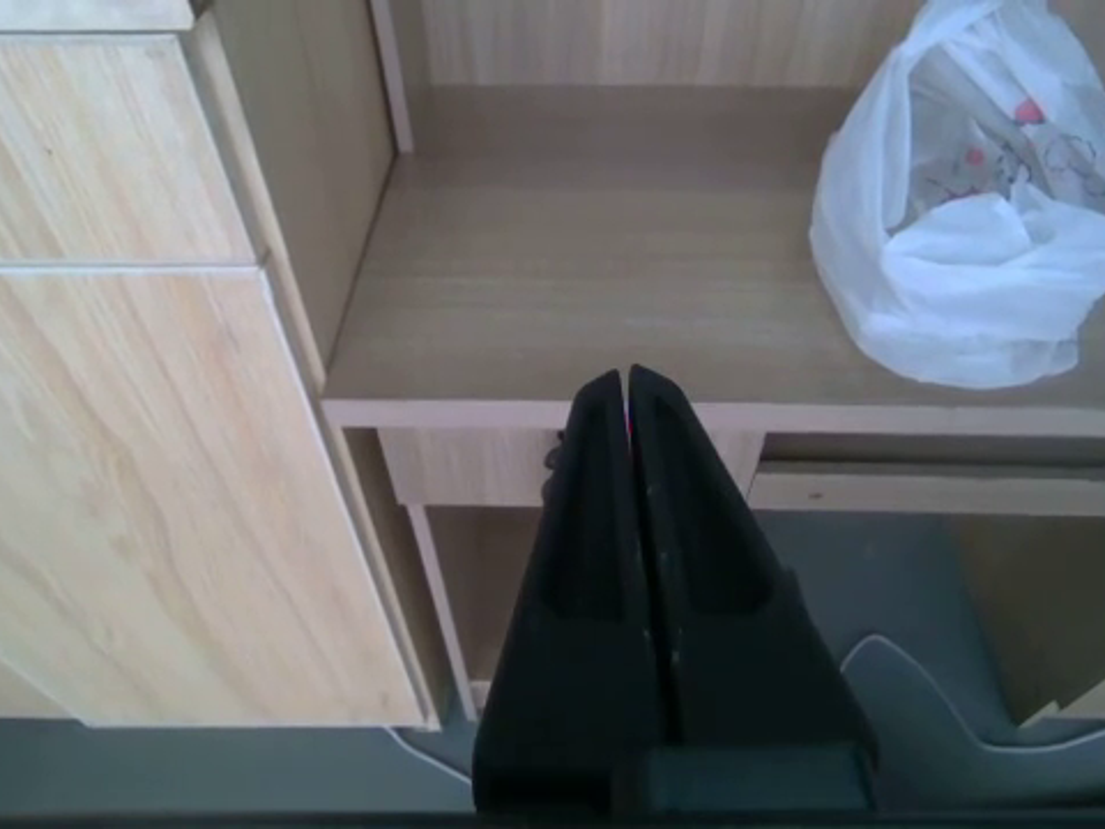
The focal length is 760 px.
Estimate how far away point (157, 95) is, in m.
0.337
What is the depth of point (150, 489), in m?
0.559
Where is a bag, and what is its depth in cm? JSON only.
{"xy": [988, 196], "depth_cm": 46.9}
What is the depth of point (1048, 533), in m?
0.948
